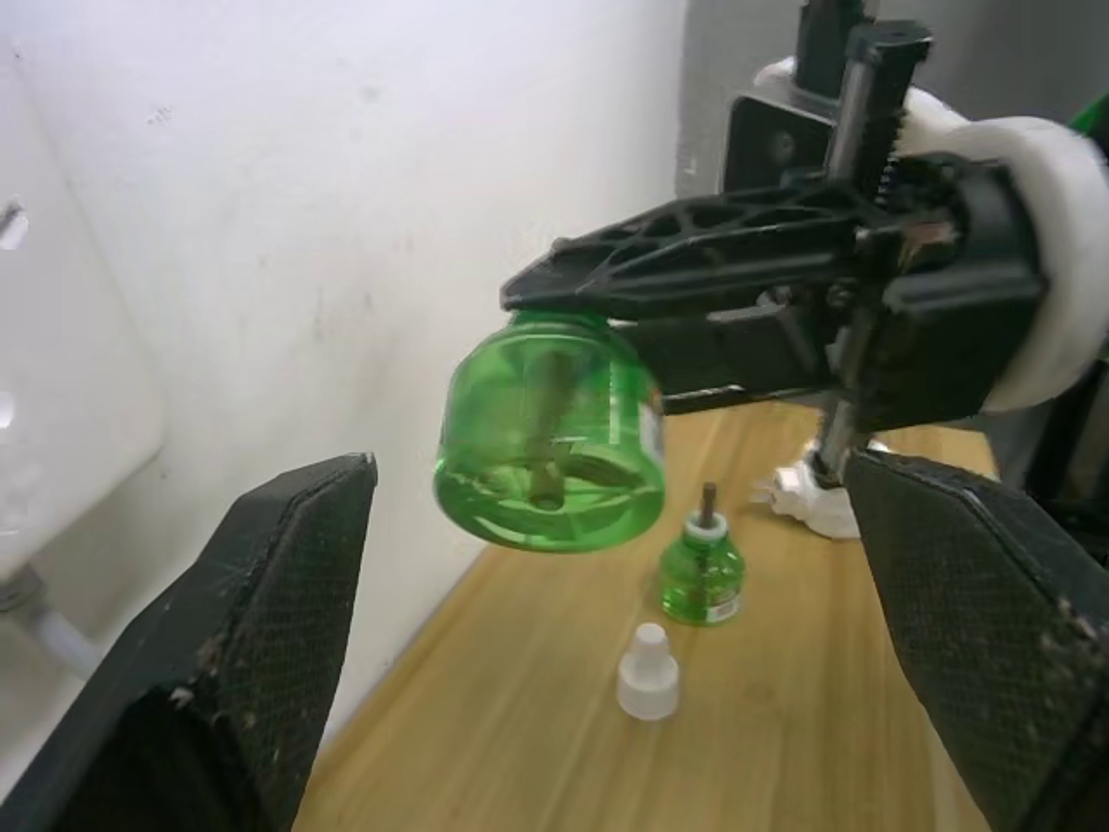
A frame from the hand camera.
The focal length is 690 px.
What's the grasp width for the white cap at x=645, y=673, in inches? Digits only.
1.0
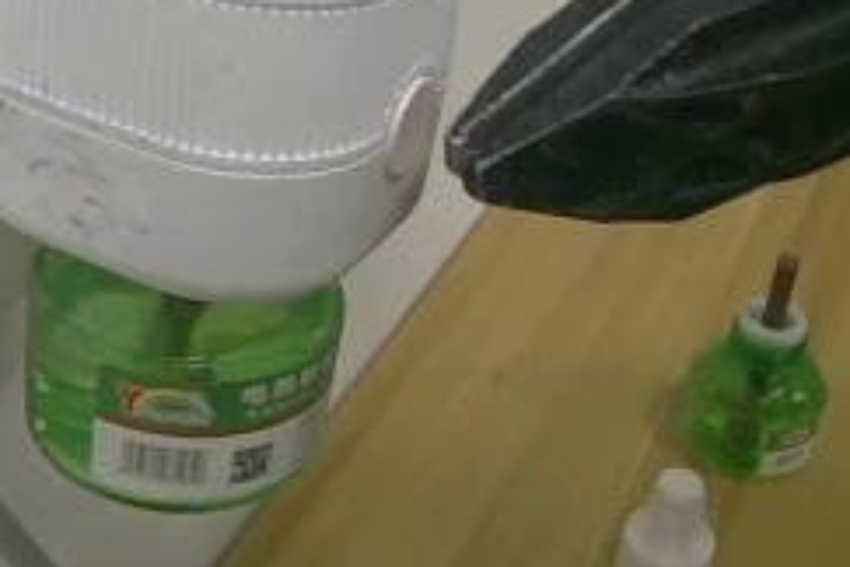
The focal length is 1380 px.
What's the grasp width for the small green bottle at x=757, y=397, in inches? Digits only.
1.5
